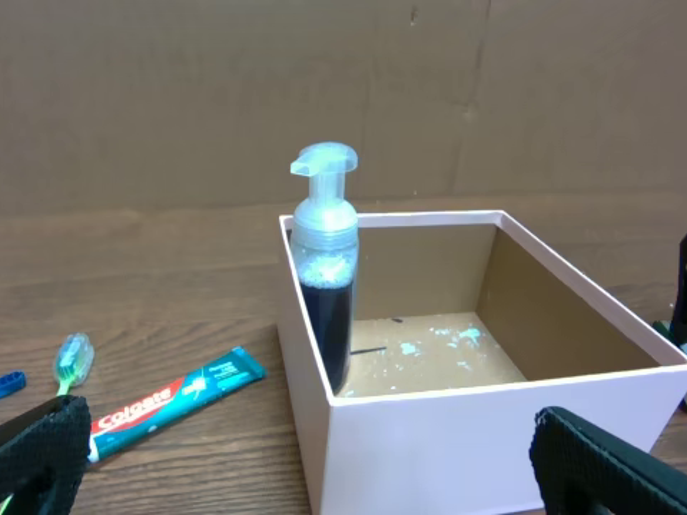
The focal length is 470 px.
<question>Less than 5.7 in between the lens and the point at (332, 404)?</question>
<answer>No</answer>
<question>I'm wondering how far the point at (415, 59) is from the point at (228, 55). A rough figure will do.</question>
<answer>About 9 in</answer>
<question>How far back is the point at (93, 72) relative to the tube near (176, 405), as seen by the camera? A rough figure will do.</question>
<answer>About 8 in</answer>
